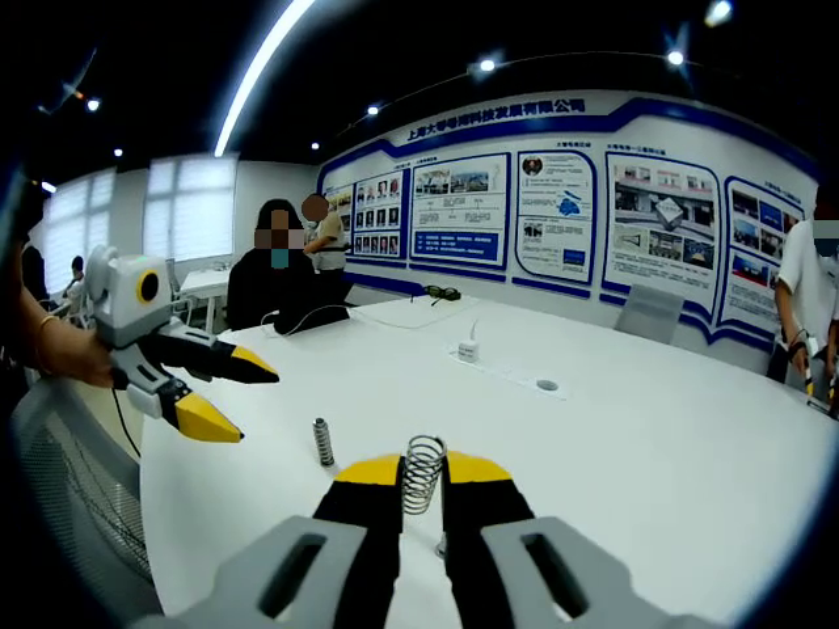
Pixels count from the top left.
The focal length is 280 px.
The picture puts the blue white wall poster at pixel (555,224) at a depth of 1.892 m.
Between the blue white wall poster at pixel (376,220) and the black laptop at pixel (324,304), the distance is 2.921 m.
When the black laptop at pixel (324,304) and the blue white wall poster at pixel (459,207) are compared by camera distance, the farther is the blue white wall poster.
